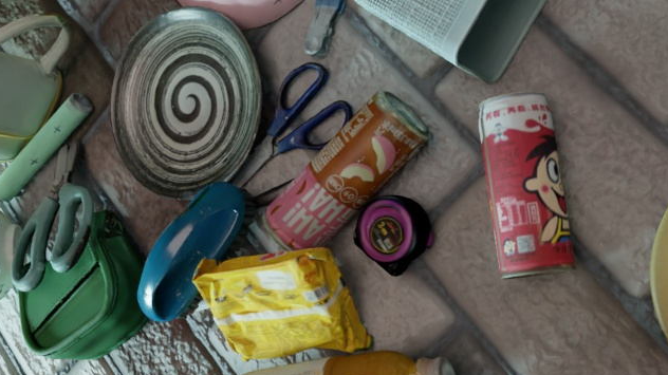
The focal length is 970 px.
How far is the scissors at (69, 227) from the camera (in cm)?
93.5
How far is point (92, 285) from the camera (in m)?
0.90
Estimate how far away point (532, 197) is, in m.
0.69
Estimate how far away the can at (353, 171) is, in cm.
79.3
